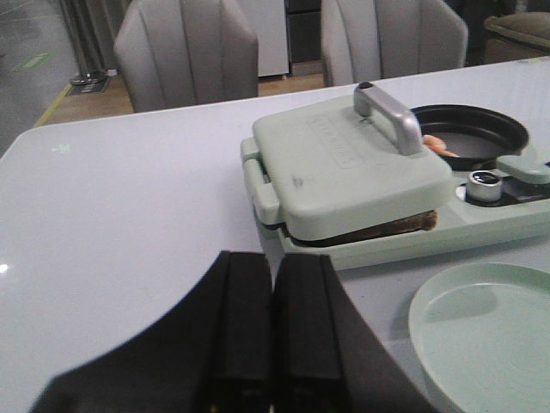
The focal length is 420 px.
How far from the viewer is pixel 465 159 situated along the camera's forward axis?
0.49 m

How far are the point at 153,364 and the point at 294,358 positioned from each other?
0.02 meters

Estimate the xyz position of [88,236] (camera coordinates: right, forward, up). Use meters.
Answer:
(-0.237, 0.539, -0.062)

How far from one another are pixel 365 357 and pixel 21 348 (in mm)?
422

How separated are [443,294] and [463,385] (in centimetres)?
9.3

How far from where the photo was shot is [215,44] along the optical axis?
1523 millimetres

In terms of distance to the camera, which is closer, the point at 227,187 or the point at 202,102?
the point at 227,187

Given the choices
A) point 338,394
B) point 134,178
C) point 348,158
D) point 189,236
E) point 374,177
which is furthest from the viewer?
point 134,178

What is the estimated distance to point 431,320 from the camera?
1.248ft

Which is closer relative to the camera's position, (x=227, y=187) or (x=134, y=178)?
(x=227, y=187)

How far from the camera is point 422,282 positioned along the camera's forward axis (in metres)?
0.43

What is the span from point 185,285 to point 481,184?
0.33 m

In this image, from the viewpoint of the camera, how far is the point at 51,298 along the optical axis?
44.7 centimetres

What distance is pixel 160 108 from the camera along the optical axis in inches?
61.86

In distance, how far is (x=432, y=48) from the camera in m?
1.38

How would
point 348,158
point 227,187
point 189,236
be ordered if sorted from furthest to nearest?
point 227,187, point 189,236, point 348,158

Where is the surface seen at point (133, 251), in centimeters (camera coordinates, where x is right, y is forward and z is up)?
(-17.0, 50.5, -7.7)

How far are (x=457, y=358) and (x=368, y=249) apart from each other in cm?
11.5

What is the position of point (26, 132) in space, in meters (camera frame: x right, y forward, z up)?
(-0.499, 0.850, 0.109)

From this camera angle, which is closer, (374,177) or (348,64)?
(374,177)

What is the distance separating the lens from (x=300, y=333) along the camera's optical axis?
8.1cm

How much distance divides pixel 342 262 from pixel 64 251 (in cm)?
33.7

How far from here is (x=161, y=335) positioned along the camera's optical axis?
0.250 feet
